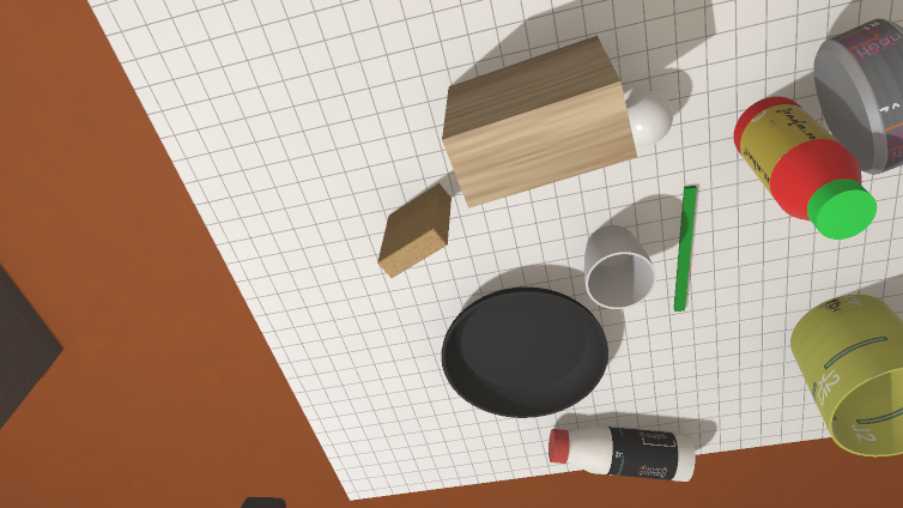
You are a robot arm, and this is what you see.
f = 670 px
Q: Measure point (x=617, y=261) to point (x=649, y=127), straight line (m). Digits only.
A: 0.125
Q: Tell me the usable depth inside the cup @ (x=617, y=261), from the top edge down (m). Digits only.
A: 0.046
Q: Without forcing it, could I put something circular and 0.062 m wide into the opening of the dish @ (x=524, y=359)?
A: yes
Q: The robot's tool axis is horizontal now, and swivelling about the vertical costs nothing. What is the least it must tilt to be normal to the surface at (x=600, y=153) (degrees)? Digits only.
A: 90
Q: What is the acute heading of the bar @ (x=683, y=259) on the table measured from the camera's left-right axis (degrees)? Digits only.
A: 83
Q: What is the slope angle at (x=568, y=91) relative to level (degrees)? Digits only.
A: 89
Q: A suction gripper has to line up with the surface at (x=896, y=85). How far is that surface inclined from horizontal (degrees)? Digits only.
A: 33
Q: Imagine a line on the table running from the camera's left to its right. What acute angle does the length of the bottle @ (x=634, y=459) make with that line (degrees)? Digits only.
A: 5
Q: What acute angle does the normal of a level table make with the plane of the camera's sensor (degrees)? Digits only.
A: 58
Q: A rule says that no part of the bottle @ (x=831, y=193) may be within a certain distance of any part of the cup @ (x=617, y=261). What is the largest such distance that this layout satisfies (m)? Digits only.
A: 0.085
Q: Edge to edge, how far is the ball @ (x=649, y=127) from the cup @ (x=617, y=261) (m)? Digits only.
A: 0.068
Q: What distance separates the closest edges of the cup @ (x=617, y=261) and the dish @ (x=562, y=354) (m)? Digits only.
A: 0.022
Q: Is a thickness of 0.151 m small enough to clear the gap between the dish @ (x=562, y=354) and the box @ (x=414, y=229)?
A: no
